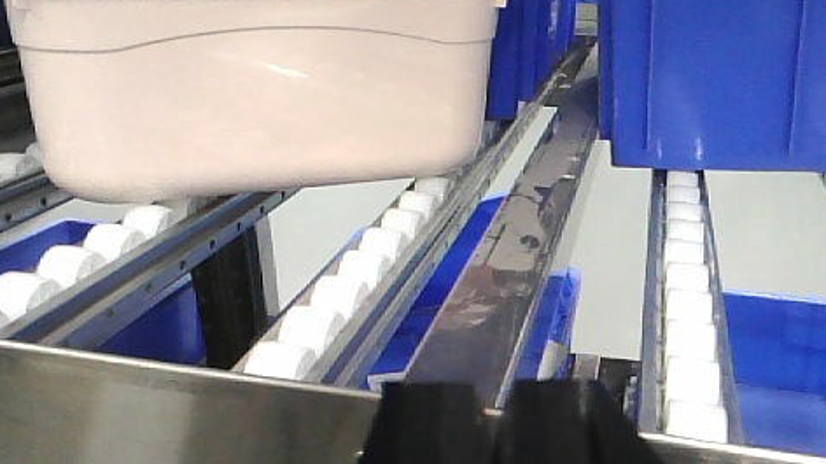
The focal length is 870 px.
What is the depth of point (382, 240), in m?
0.485
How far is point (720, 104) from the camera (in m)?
0.625
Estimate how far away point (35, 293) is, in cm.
41.5
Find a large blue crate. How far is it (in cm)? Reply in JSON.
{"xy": [821, 41], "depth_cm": 59.7}
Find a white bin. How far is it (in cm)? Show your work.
Position in the image: (261, 76)
Opposite edges: (21, 67), (488, 60)
Size in the image = √((488 − 21)² + (67 − 60)²) = 467 px
Real size ≈ 27.0 cm
Distance from the camera = focal length × real size / size in the image = 870 × 27.0 / 467 = 50.3 cm
